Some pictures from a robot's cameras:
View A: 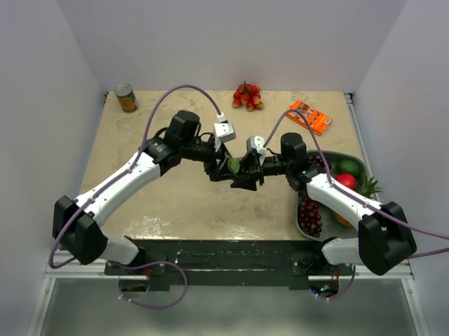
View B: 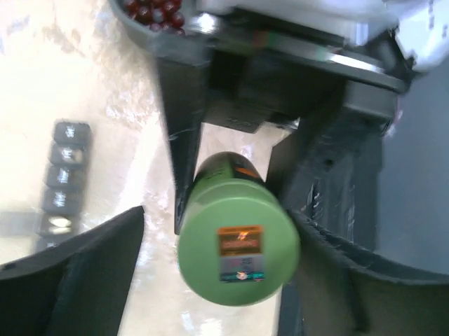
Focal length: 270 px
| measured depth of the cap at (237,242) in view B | 109mm |
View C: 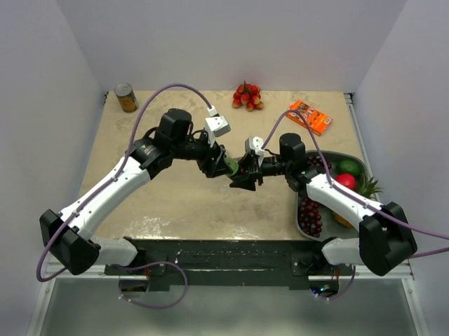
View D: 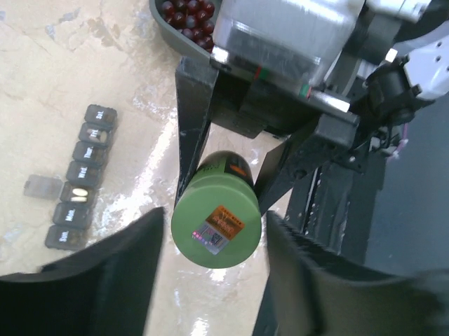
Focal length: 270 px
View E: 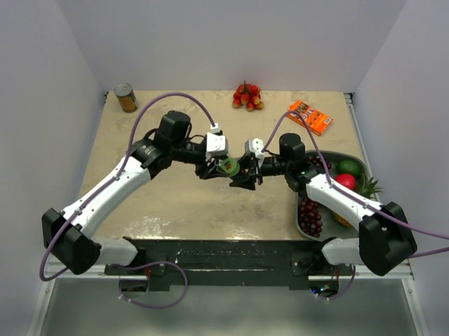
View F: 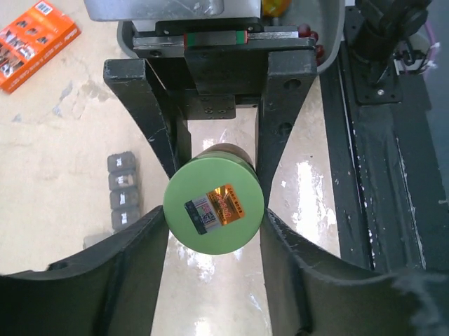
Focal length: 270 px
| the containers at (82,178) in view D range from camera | 357mm |
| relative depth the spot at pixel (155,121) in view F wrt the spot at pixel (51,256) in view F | -238mm |
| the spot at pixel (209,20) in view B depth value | 107mm |
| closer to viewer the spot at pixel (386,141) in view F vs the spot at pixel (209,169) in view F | the spot at pixel (209,169) in view F |
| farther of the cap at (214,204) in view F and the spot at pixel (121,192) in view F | the spot at pixel (121,192) in view F |
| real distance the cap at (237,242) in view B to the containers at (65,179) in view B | 292mm |
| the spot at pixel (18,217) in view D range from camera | 347mm |
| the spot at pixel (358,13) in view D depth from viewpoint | 82mm |
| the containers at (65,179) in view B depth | 323mm |
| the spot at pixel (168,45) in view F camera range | 131mm |
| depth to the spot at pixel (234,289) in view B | 113mm |
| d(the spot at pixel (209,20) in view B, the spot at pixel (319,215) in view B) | 368mm |
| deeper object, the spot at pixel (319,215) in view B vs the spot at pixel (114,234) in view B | the spot at pixel (319,215) in view B |
